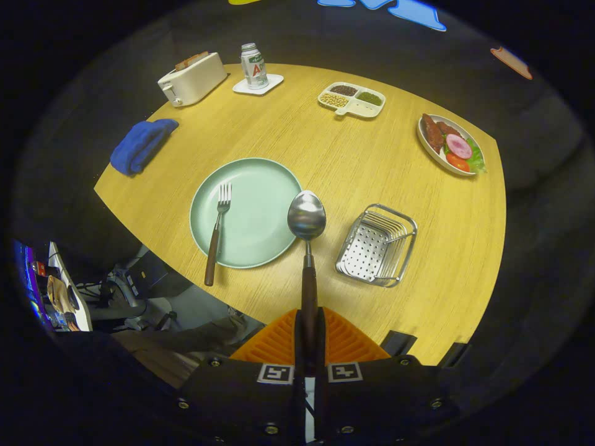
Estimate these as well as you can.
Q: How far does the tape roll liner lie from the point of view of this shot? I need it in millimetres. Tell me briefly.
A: I'd need a view that shows the tape roll liner, and this one doesn't.
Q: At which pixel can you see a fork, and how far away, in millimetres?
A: (217, 232), 317 mm
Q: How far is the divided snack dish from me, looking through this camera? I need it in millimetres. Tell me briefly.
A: Approximately 410 mm.
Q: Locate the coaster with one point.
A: (263, 88)
